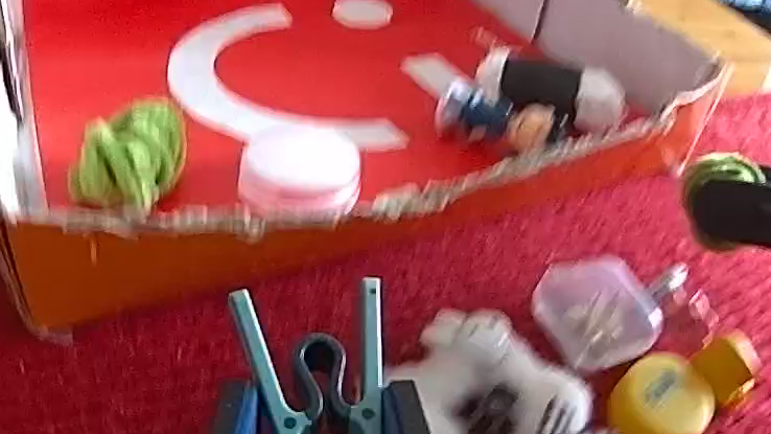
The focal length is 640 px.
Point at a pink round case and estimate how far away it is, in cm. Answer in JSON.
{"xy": [300, 167], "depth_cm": 20.0}
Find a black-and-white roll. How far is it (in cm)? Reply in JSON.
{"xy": [548, 84], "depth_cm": 25.2}
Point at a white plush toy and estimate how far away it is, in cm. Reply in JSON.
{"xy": [501, 413], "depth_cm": 15.1}
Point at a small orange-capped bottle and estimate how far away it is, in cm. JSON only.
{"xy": [726, 366], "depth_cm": 16.3}
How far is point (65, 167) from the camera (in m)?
0.22
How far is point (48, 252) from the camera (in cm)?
14.3
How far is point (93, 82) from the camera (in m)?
0.26
